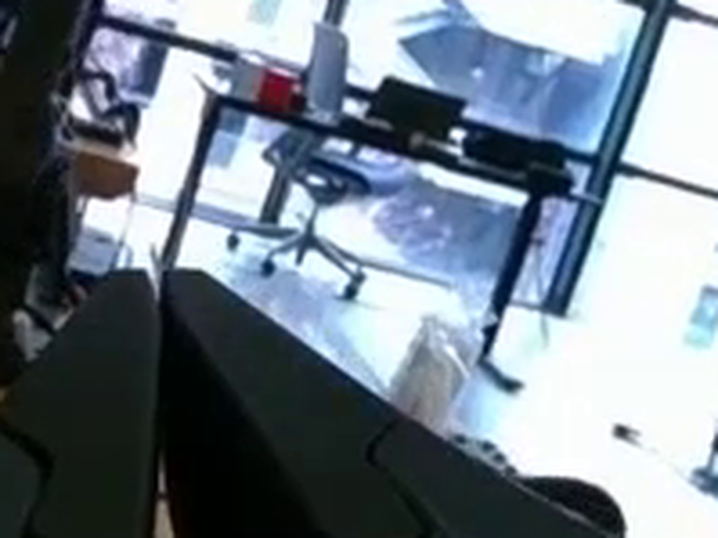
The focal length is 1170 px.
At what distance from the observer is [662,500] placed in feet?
12.255

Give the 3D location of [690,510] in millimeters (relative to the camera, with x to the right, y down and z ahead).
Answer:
(894, 664, 3728)

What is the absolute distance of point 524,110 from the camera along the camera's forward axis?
4752 millimetres

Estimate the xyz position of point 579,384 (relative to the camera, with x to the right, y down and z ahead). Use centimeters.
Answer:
(74.5, 39.5, 458.4)

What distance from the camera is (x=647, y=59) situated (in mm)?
4776

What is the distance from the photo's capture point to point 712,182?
4.910 m

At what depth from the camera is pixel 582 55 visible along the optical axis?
186.72 inches

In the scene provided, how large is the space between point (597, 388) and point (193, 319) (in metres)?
4.546

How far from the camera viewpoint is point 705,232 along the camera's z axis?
4932mm

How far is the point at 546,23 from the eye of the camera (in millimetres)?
4690

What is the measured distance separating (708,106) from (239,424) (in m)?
4.997

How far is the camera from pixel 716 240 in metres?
4.940

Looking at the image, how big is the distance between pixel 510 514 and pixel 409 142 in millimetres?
4259

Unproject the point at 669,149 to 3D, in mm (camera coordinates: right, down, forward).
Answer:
(1144, -475, 4868)

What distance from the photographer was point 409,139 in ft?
14.114

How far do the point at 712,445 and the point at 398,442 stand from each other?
426.5 centimetres
